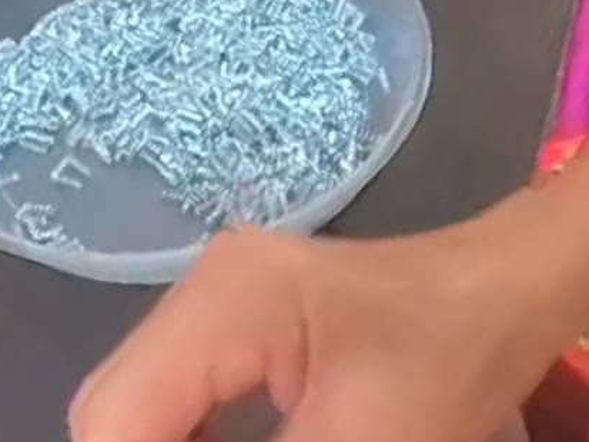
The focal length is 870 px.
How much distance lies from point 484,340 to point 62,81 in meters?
0.308

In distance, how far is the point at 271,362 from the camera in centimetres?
17.7

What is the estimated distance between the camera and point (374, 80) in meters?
0.422

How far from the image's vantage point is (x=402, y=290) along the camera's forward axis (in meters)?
0.188

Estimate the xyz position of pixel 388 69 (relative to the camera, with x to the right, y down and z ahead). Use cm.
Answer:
(4.6, -7.4, 42.1)

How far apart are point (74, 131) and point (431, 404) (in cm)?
28.0

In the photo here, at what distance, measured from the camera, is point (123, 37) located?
0.453 meters

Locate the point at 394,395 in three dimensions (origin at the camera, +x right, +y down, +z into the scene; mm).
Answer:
(21, 36, 180)

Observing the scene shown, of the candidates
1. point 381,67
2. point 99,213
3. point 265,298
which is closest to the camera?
point 265,298

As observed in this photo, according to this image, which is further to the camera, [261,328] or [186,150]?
[186,150]

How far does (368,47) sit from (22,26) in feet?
0.599

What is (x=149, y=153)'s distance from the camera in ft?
1.313

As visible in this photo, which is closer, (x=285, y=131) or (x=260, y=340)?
(x=260, y=340)

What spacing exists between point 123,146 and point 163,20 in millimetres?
89

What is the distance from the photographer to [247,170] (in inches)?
15.18

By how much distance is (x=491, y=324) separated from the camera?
19.0 centimetres

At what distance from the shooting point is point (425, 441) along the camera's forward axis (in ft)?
0.590

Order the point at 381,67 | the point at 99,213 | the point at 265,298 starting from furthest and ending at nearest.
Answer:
the point at 381,67, the point at 99,213, the point at 265,298

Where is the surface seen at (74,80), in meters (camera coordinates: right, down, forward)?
(-0.110, -0.071, 0.434)

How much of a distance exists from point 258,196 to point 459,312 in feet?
0.643

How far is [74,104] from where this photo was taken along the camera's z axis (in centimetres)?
42.4

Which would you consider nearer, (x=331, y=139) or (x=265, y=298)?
(x=265, y=298)

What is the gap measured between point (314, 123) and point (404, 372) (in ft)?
0.758
